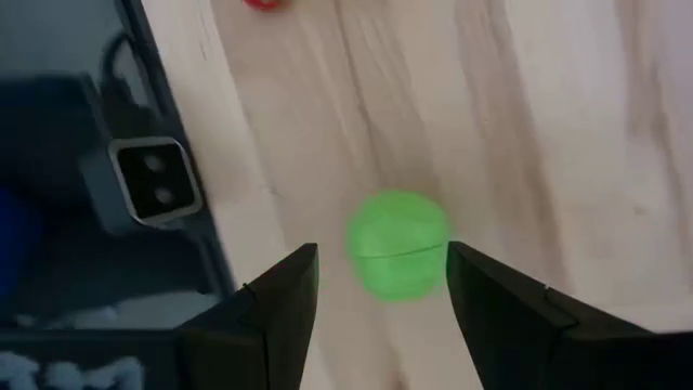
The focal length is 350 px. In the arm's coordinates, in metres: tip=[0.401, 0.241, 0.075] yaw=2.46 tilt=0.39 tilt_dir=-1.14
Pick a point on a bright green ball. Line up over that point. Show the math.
Bright green ball: pixel (397, 232)
Spot straight below the gripper: (405, 226)
Offset right in the image ≈ -0.003 m
Offset up in the image ≈ -0.003 m
Image right, in the arm's axes = (cos(yaw), sin(yaw)) = (cos(2.46), sin(2.46)) = (-0.777, 0.630)
Image up, in the arm's axes = (-sin(yaw), cos(yaw)) = (-0.630, -0.777)
Move = offset right · image right + offset up · image up = -0.003 · (-0.777, 0.630) + (-0.003) · (-0.630, -0.777) = (0.004, 0.000) m
New position = tip + move = (0.401, 0.241) + (0.004, 0.000) = (0.405, 0.241) m
Length of the move = √(0.004² + 0.000²) = 0.004 m
Lined up before moving (within 0.02 m)? 0.004 < 0.02, so yes
